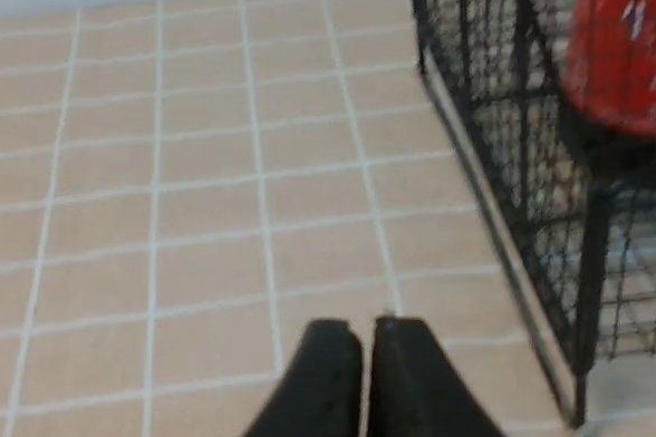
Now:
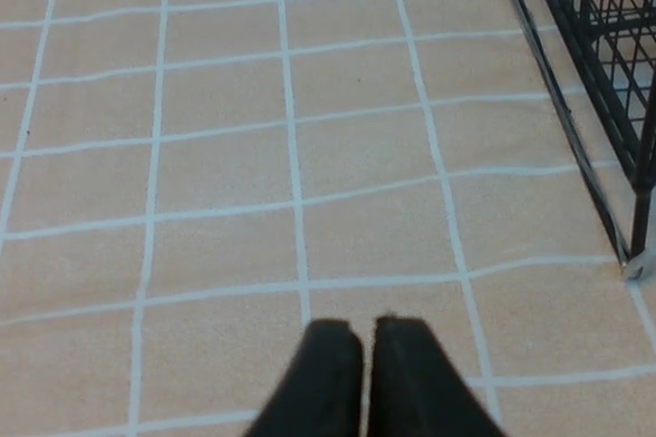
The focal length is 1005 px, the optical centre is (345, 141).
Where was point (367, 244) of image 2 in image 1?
hidden
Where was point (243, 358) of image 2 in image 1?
out of view
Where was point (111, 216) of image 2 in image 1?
[112, 390]
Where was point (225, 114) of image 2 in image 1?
[214, 289]
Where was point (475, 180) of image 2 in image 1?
hidden
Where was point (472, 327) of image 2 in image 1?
out of view
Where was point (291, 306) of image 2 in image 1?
out of view
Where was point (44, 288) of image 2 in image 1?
out of view
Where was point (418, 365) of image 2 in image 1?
on the gripper
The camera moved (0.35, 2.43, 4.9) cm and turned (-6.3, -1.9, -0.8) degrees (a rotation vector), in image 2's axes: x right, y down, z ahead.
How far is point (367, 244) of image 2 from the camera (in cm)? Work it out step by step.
In image 1: hidden, so can't triangulate
Depth by eye ≈ 31.2 cm
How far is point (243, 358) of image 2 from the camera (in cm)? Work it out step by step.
In image 1: out of view, so can't triangulate
Depth by eye ≈ 28.3 cm
